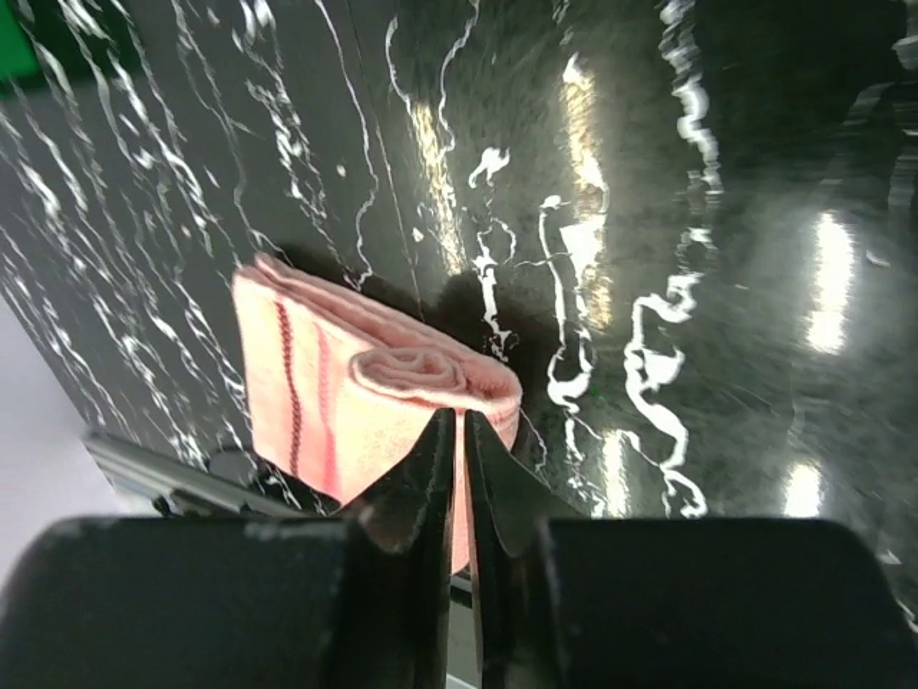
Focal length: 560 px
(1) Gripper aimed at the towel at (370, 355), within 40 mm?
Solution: No
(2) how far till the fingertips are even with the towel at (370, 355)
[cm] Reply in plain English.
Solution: Only counting the approach direction, the towel at (370, 355) is forward of the fingertip plane by 8.9 cm.
